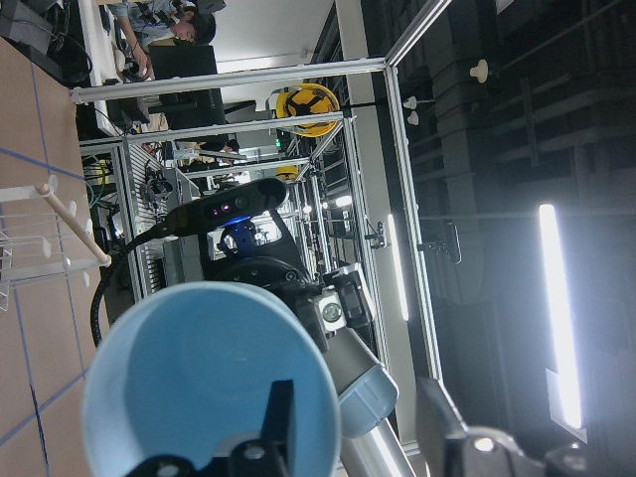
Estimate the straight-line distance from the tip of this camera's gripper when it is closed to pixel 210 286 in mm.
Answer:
68

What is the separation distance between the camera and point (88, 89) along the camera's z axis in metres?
1.212

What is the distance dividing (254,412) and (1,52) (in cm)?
101.5

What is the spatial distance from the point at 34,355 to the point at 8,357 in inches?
3.48

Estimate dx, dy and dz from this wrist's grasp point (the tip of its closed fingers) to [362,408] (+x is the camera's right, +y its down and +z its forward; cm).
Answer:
(1.9, 7.6, 20.0)

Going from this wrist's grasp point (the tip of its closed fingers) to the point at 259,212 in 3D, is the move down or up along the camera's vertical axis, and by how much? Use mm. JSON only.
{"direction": "up", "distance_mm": 76}

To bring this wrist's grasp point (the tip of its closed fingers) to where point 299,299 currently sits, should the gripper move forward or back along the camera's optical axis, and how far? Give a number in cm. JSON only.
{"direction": "forward", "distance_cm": 6.3}

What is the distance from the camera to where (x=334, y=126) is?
206.1 cm

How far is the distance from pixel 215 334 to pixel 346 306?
6.4cm

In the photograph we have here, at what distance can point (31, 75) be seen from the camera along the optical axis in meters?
1.008

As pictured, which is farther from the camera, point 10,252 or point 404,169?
point 404,169

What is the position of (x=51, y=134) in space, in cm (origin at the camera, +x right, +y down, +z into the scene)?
(-63.5, -24.2, 107.4)

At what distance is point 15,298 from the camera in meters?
0.815

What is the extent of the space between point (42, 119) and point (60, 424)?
0.659 m

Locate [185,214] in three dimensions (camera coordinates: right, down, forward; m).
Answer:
(-0.093, -0.016, 0.311)

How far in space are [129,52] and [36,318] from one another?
5.593 feet

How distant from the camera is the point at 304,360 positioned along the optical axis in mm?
195

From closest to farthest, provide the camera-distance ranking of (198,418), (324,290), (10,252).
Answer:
(198,418), (324,290), (10,252)

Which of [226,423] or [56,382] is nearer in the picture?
[226,423]

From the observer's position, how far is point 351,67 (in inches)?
51.30

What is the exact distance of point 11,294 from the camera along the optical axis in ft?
2.633

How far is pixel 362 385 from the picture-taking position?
0.363 metres

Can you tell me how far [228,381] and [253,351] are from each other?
1.7 cm

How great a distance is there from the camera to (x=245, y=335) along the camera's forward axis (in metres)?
0.201

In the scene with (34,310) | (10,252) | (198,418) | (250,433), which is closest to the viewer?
(250,433)

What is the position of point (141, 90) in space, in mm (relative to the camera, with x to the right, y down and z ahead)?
(-486, -395, 1235)

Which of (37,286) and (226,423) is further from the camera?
(37,286)
